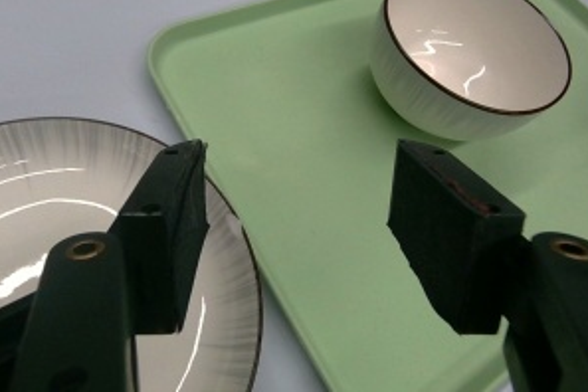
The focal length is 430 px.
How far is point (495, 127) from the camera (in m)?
0.228
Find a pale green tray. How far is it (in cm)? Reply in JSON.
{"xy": [258, 68], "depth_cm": 28.7}
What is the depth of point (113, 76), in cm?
26.4
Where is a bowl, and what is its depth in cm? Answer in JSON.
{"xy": [472, 64], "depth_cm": 28.9}
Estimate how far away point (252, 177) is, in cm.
24.6
